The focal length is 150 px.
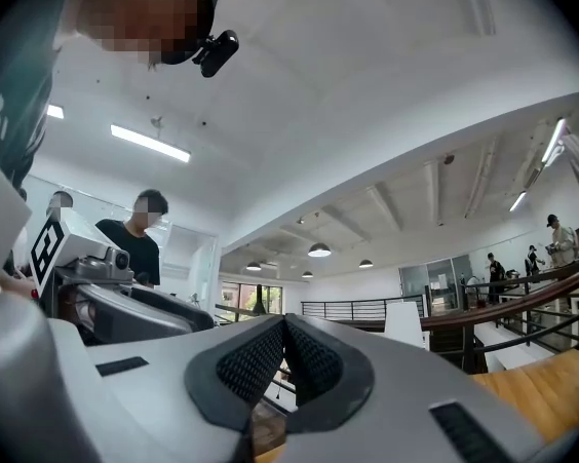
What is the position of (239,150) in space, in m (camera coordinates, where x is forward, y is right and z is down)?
(2.815, -0.976, -1.618)

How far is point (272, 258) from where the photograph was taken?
6805 mm

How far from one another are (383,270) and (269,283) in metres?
4.921

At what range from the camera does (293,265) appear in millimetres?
6948

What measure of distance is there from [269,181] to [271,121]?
1.047m

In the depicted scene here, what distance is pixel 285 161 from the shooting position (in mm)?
2318

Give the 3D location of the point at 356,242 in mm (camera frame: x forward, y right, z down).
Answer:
(6320, 2860, 468)

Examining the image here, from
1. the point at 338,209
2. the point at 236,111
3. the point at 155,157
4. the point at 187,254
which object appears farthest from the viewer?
the point at 338,209

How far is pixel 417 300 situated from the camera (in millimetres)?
4820

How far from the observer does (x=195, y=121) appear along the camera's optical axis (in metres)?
2.129

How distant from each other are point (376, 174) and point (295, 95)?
1.808 m

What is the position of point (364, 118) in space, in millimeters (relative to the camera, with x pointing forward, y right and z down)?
(1399, 823, -1231)

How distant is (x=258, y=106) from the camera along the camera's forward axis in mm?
2064

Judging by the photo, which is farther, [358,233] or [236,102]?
[358,233]

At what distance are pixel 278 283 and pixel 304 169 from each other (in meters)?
5.662

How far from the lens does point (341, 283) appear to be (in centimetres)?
682.7

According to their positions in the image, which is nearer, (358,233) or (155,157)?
(155,157)

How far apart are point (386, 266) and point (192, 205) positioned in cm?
701.0

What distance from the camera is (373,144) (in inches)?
49.39

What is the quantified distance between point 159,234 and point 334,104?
367.2cm

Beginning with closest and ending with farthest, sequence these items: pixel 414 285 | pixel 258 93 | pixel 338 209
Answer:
pixel 258 93
pixel 338 209
pixel 414 285

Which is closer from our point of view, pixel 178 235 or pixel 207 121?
pixel 207 121

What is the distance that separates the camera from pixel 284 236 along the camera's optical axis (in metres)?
5.910
